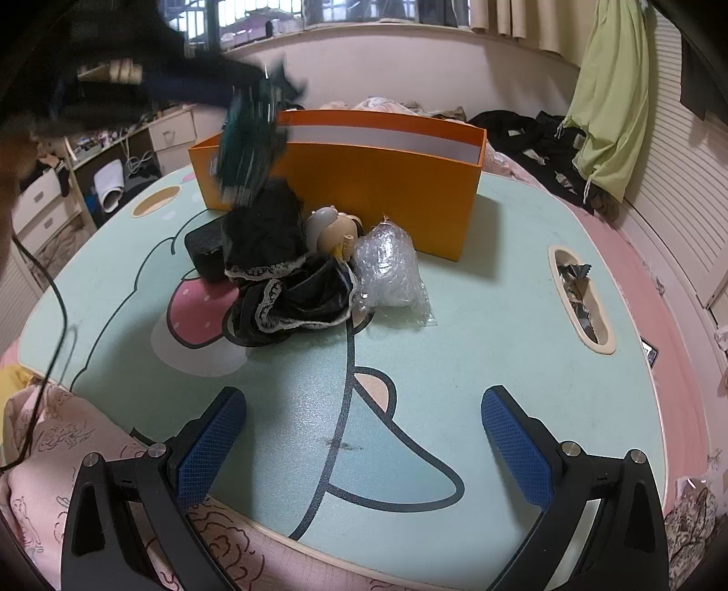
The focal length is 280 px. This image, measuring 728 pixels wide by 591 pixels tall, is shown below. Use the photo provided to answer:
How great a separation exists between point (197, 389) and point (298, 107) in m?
1.447

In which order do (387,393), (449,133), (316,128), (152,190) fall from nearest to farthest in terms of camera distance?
(387,393)
(449,133)
(316,128)
(152,190)

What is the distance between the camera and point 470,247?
19.4 centimetres

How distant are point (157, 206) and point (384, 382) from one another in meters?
0.367

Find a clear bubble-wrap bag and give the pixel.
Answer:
(391, 268)

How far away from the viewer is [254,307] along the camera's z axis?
12.4cm

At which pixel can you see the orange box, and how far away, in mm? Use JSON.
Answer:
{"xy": [364, 191], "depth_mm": 167}

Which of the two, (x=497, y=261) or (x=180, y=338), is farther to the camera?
(x=497, y=261)

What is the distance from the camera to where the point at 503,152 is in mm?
904

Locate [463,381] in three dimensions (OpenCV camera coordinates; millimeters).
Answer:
(47, 34, 123)

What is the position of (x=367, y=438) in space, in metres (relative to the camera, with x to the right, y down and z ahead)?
(0.001, 0.053, 0.107)

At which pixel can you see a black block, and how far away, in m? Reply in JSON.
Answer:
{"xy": [207, 248], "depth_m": 0.149}

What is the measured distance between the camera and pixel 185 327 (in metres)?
0.146

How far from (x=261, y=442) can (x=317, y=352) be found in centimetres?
5.2

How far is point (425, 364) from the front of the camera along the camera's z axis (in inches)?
5.14

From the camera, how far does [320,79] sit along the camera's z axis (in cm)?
103.8

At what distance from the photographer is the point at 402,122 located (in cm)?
22.5

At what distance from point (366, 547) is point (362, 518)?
13 millimetres

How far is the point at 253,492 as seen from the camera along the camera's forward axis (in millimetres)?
90

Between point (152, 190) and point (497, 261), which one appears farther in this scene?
point (152, 190)
